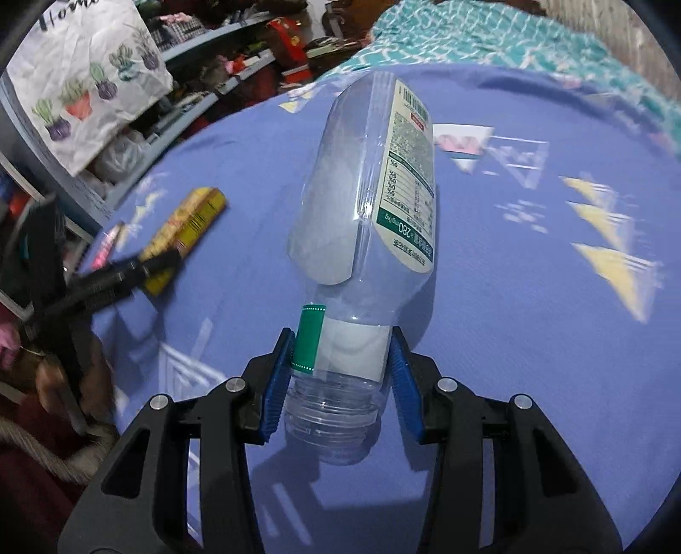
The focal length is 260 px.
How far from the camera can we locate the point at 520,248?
14.0cm

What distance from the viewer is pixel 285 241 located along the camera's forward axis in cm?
20.1

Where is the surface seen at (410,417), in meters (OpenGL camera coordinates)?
(0.022, -0.045, -0.071)

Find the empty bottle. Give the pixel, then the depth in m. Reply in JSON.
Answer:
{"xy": [366, 222], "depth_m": 0.093}

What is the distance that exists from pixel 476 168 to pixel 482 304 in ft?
0.426

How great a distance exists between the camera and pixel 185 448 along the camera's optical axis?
0.058 metres

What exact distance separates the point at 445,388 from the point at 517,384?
0.215 ft

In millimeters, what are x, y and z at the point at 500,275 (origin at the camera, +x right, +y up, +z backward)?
(95, -1, -136)

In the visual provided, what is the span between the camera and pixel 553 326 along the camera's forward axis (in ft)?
0.353

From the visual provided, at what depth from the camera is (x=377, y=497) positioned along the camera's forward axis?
0.091 m

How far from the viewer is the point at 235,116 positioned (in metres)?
0.535

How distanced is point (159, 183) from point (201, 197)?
1.009 ft

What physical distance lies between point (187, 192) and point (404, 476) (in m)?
0.408

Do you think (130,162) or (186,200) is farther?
(130,162)

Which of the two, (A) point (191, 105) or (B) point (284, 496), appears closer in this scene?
(B) point (284, 496)

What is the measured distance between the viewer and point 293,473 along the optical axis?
0.108 metres

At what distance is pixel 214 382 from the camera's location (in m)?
0.150

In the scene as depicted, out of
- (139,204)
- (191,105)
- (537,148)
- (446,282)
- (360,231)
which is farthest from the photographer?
(191,105)
